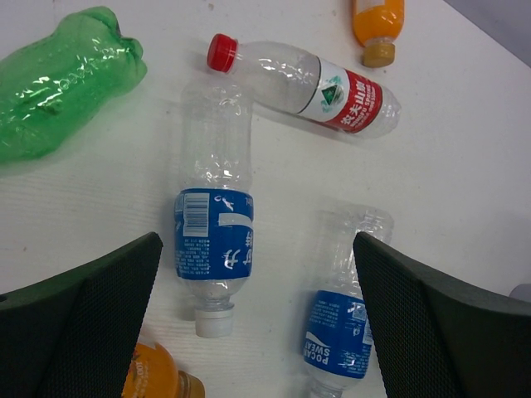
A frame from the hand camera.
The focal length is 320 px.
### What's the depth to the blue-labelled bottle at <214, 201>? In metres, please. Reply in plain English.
The range from the camera to the blue-labelled bottle at <214, 201> is 0.245 m.

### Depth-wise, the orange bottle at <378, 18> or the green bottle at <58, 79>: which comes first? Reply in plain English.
Between the orange bottle at <378, 18> and the green bottle at <58, 79>, the one that comes first in depth is the green bottle.

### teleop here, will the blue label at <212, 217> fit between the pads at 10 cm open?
Yes.

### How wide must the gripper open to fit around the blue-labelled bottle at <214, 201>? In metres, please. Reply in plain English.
Edge to edge, the blue-labelled bottle at <214, 201> spans 0.061 m.

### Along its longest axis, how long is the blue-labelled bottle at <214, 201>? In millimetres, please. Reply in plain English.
Judging from the image, the blue-labelled bottle at <214, 201> is about 244 mm long.

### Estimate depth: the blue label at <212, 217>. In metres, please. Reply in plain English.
The estimated depth of the blue label at <212, 217> from the camera is 0.243 m.

